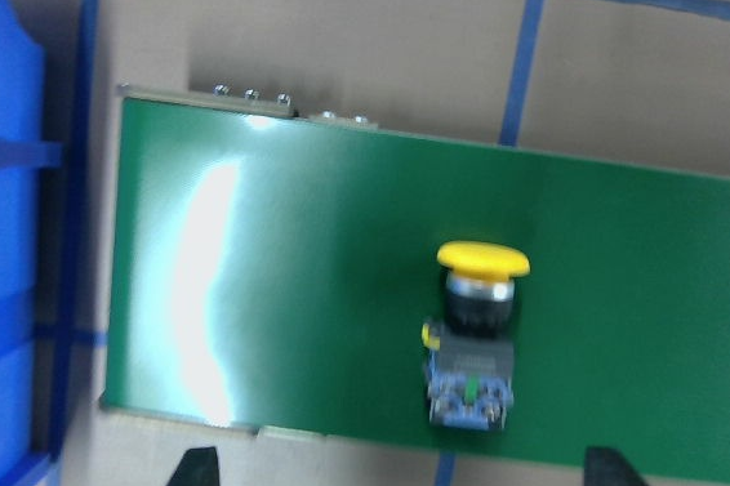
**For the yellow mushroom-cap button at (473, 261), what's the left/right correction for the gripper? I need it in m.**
Right: 0.038 m.

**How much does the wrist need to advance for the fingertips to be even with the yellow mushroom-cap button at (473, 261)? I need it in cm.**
11.3 cm.

